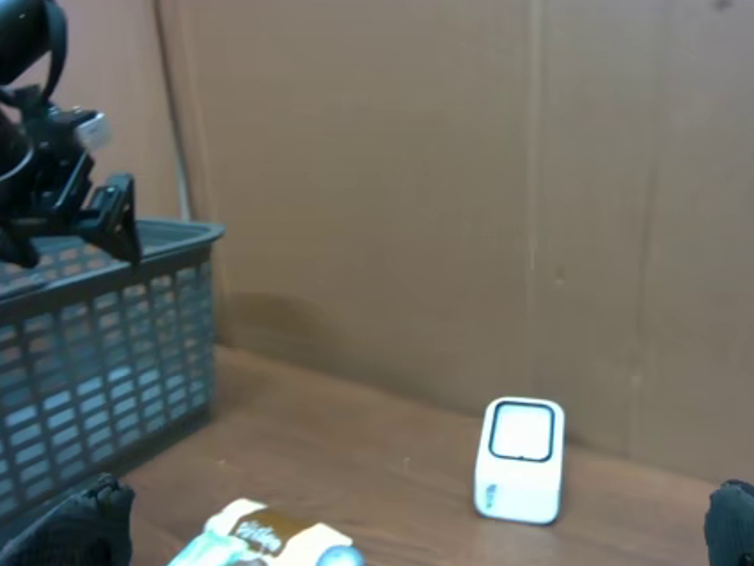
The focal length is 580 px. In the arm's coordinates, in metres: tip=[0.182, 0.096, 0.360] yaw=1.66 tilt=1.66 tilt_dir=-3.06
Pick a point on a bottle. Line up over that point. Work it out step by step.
Bottle: pixel (341, 565)
Spot straight below the gripper: below the picture
Gap right in the picture ~ -0.065 m
Gap up in the picture ~ 0.207 m
Picture right, in the arm's axes = (cos(yaw), sin(yaw)) = (cos(1.66), sin(1.66)) = (-0.089, 0.996)
Picture up, in the arm's axes = (-sin(yaw), cos(yaw)) = (-0.996, -0.089)
Move = gap right * picture right + gap up * picture up = -0.065 * (-0.089, 0.996) + 0.207 * (-0.996, -0.089) = (-0.200, -0.083) m
Goal = tip + move = (0.182, 0.096) + (-0.200, -0.083) = (-0.018, 0.013) m
Distance to move = sqrt((-0.200)**2 + (-0.083)**2) = 0.217 m
Lined up before the move (within 0.02 m)? 0.217 >= 0.02, so no
